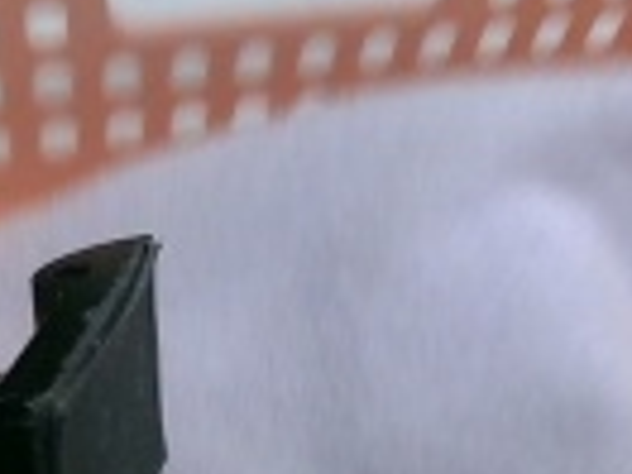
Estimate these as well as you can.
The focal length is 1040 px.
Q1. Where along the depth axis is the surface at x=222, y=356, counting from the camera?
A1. Approx. 216 millimetres.

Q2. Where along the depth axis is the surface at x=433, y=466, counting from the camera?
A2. Approx. 204 millimetres.

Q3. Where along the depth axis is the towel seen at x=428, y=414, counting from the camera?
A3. Approx. 210 millimetres.

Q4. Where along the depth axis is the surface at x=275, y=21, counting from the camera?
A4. Approx. 237 millimetres.

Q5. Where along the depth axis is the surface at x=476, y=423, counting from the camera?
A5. Approx. 210 millimetres.

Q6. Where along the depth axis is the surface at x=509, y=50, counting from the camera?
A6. Approx. 257 millimetres.

